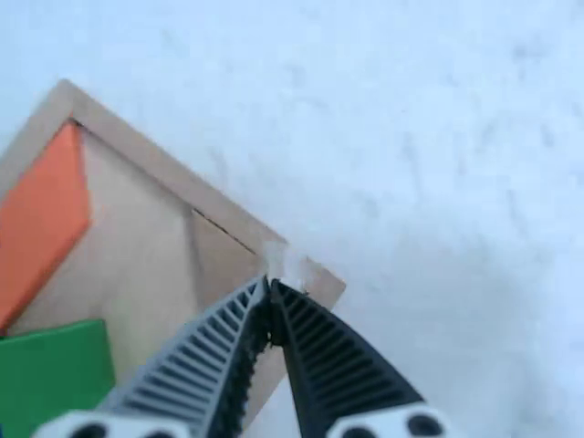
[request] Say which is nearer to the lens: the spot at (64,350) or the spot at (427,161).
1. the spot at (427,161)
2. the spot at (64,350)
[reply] 2
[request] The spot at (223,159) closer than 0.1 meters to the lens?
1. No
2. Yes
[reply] 1
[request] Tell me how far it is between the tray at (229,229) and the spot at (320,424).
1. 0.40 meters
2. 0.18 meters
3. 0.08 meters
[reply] 3
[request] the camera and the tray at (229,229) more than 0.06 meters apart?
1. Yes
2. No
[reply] 1
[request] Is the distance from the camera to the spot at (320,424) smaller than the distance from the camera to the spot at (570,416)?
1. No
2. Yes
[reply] 2
